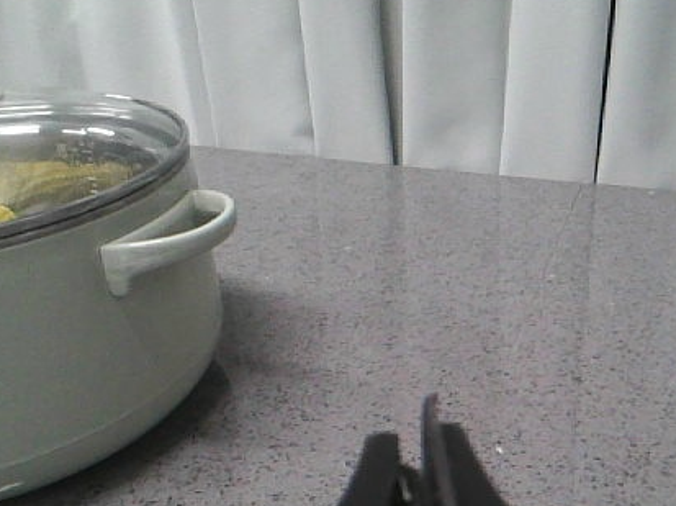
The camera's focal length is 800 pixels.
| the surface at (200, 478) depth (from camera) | 39.9 cm. |
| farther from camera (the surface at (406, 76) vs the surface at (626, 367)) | The surface at (406, 76). |
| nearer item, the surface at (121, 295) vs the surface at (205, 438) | The surface at (121, 295). |
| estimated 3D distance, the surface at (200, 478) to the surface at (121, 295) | 10.0 cm. |
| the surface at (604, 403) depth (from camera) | 43.3 cm. |
